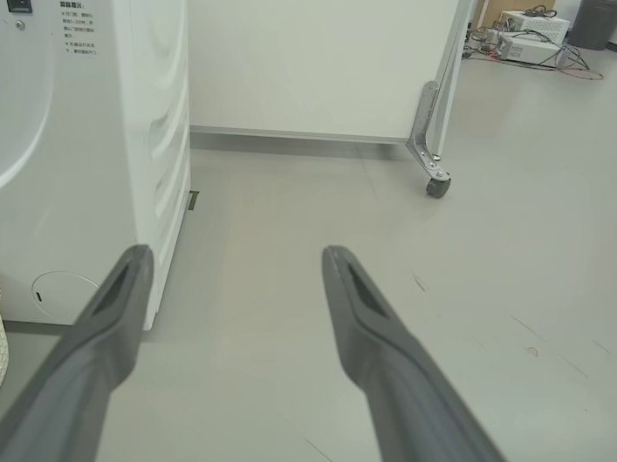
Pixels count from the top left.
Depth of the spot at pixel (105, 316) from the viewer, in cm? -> about 7.8 cm
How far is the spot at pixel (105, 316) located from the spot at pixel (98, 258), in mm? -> about 471 mm
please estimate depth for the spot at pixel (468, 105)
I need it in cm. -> about 168.7 cm
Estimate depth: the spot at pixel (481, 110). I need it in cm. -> about 166.4 cm
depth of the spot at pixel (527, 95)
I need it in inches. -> about 73.9 in
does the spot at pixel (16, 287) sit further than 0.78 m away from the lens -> no
